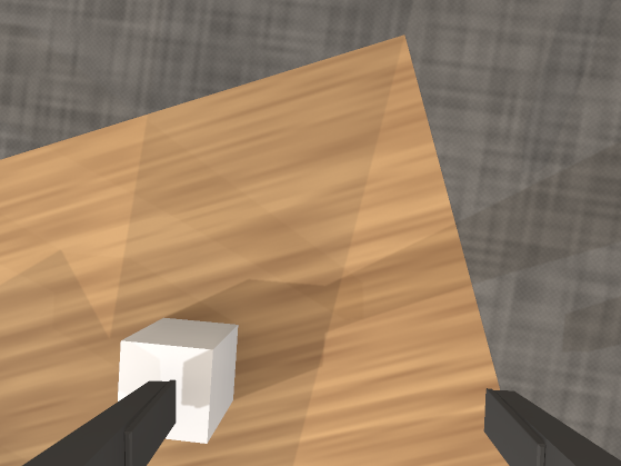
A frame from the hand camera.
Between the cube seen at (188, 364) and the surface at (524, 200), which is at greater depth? the surface at (524, 200)
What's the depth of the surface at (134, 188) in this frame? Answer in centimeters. 16.5 centimeters from the camera.
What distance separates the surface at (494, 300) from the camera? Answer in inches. Maybe 6.1 inches.
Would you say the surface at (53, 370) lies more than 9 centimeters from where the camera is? Yes.
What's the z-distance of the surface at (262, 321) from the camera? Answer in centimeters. 16.3 centimeters.
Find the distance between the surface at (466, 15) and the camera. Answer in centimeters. 15.4 centimeters or so.
